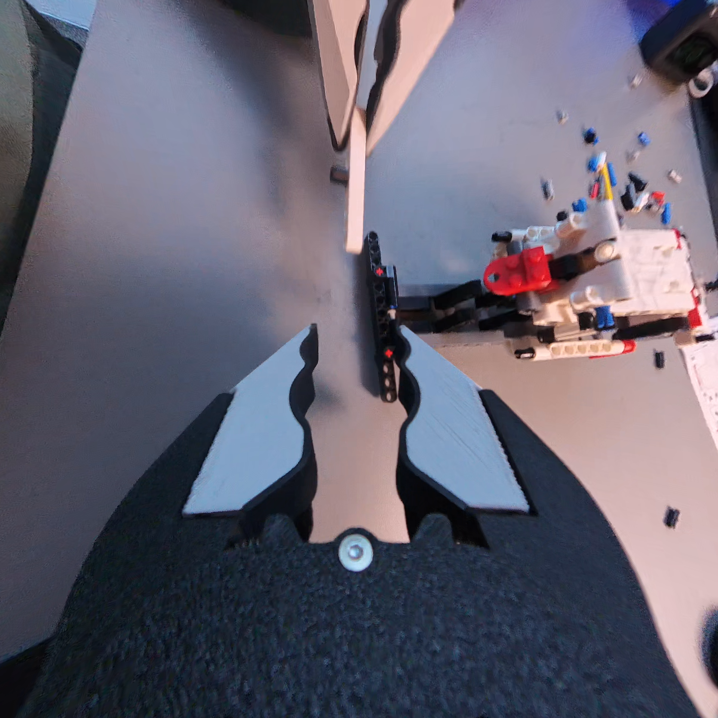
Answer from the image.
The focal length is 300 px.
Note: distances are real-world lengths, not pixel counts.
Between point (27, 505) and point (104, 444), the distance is 3.2 cm.
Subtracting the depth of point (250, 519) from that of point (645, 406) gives 19.2 cm.
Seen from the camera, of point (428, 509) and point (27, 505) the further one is point (27, 505).
